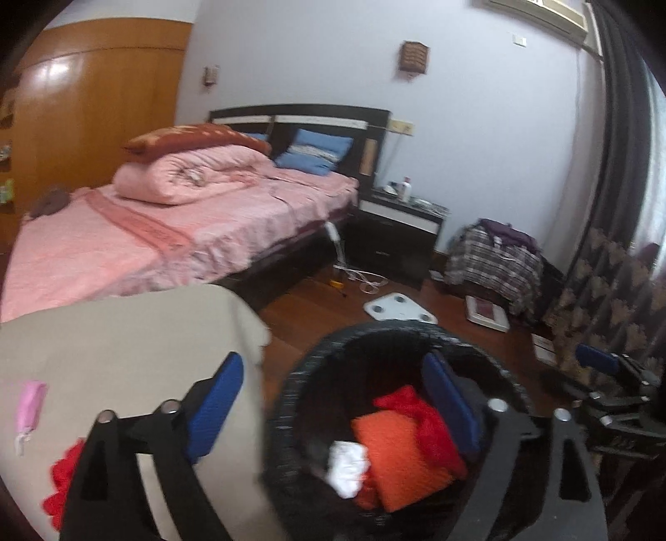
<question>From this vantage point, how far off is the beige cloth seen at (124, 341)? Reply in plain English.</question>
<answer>From the lens, the beige cloth seen at (124, 341) is about 26.0 cm away.</answer>
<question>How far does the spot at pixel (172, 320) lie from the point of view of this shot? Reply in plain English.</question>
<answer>The picture puts the spot at pixel (172, 320) at a depth of 31.6 cm.</answer>
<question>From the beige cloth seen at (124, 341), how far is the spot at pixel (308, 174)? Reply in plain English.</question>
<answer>The distance of the beige cloth seen at (124, 341) from the spot at pixel (308, 174) is about 146.5 cm.</answer>
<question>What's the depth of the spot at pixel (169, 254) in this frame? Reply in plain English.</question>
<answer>The distance from the camera to the spot at pixel (169, 254) is 62.9 cm.</answer>
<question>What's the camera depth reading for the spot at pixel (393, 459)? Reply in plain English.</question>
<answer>Along the camera's viewing axis, the spot at pixel (393, 459) is 26.3 cm out.</answer>
